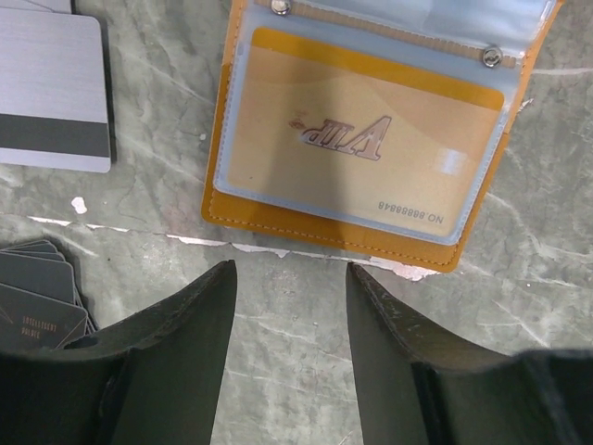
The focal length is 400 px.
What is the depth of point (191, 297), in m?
0.104
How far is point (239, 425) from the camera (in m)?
0.203
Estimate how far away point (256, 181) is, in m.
0.144
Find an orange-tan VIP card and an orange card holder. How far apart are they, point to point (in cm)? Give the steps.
Orange-tan VIP card: at (358, 144), depth ≈ 13.8 cm
Orange card holder: at (372, 93), depth ≈ 13.2 cm
Gap in the image plane ≈ 1.6 cm
Depth gap = 13.8 − 13.2 = 0.6 cm
Total distance = √(gap in the image plane² + depth gap²) = √(1.6² + 0.6²) = 1.7 cm
